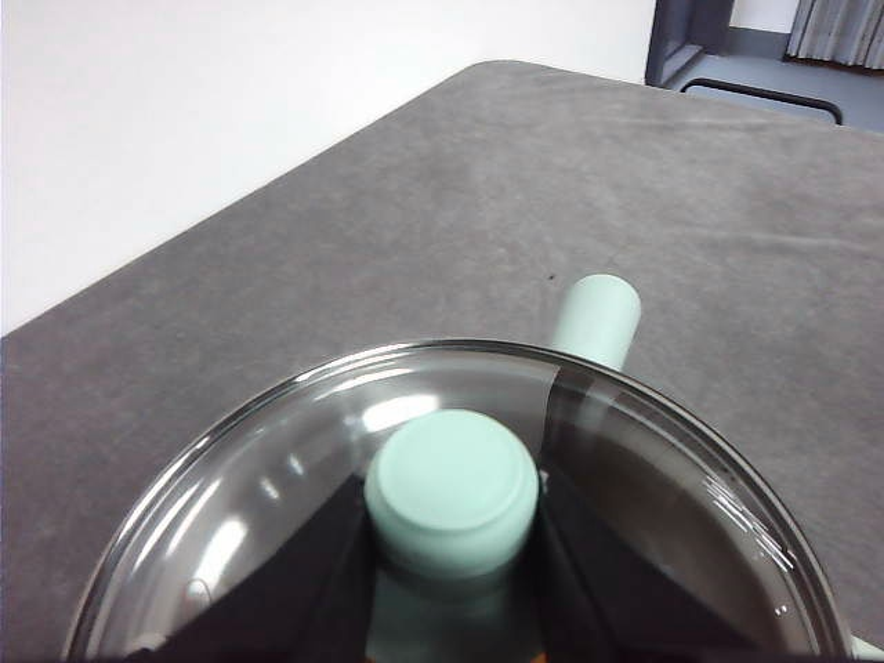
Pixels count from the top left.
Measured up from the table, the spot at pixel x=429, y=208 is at 0.0 cm.
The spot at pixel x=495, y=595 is 17.7 cm above the table.
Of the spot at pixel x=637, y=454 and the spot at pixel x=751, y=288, the spot at pixel x=751, y=288 is lower.
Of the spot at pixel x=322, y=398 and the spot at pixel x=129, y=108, the spot at pixel x=322, y=398 is higher.
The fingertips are 18.0 cm off the table.
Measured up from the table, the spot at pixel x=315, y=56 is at 8.6 cm.
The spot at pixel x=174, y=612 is 13.8 cm above the table.
